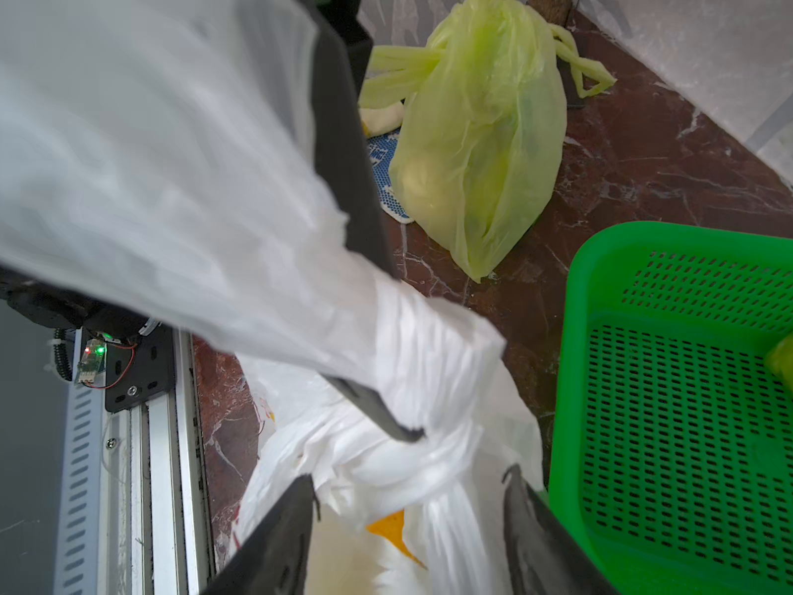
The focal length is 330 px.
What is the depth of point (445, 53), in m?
0.274
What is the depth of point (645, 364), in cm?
31.9
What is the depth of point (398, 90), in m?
0.286
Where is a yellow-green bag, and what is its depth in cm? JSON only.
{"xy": [474, 166], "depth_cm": 31.3}
